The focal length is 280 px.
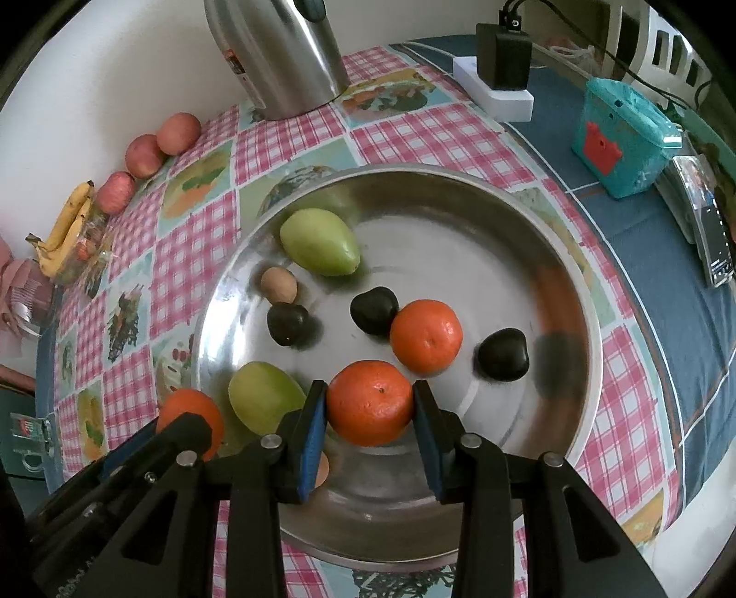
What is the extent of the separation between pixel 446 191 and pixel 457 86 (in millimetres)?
193

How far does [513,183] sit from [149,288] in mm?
342

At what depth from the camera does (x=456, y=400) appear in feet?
0.463

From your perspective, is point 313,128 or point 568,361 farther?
point 313,128

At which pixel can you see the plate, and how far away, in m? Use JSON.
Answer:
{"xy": [460, 221], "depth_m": 0.160}

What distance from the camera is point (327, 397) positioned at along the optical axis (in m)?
0.107

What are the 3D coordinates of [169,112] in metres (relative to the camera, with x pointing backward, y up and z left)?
(-0.277, 0.328, 0.316)

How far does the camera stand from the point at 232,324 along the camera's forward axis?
0.558ft

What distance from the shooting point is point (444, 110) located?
0.208 metres

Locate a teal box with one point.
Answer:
[620, 137]

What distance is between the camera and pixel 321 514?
0.410 ft

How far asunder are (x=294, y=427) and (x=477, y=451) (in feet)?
0.192

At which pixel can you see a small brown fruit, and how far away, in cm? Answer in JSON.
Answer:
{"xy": [279, 284], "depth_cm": 16.6}

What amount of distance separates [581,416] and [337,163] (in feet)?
0.793

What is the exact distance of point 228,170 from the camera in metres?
0.246

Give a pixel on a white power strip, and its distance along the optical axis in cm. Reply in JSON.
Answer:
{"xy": [512, 105], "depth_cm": 17.5}

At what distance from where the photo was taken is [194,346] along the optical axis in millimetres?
152

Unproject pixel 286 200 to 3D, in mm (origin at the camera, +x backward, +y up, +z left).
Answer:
(-168, 76, 52)

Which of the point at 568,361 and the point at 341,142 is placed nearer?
the point at 568,361

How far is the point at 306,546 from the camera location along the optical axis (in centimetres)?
10.3

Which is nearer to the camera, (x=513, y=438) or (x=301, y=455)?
(x=301, y=455)
